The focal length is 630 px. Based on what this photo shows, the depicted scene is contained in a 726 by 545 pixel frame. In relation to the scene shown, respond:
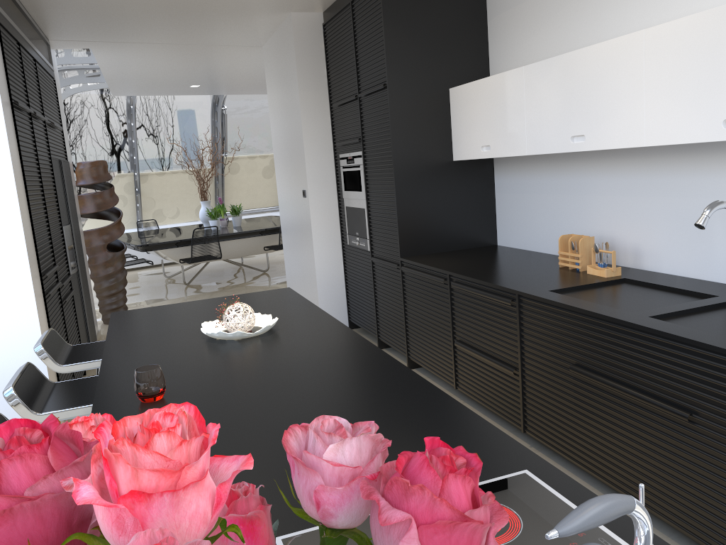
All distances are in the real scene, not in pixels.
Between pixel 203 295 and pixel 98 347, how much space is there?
5294 millimetres

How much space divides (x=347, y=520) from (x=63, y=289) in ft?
16.4

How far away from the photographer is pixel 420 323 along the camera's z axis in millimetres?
4416

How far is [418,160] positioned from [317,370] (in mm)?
2687

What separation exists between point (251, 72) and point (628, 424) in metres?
7.28

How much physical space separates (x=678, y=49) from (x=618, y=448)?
1688mm

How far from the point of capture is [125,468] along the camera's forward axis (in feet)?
0.74

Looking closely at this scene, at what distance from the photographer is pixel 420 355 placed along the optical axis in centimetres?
449

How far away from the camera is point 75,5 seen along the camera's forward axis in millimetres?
4743

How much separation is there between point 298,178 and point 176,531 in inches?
234

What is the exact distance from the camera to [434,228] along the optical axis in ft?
15.3

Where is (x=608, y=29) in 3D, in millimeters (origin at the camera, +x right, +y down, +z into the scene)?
(1353, -1337, 3463)

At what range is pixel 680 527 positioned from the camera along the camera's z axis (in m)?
2.35

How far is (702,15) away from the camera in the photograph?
251 cm

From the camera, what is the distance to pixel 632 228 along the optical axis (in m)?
3.49

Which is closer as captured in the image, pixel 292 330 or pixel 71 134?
pixel 292 330

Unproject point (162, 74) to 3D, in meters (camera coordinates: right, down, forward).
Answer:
(-2.60, -2.55, 8.13)

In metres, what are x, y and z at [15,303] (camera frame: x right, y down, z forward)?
(-2.05, 0.18, 3.71)

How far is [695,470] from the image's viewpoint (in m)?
2.26

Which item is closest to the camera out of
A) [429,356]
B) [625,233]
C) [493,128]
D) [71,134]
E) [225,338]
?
[225,338]

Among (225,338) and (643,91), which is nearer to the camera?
(225,338)

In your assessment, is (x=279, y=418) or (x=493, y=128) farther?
(x=493, y=128)

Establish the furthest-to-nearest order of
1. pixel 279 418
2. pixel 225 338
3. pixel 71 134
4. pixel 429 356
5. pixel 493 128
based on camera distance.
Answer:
pixel 71 134, pixel 429 356, pixel 493 128, pixel 225 338, pixel 279 418
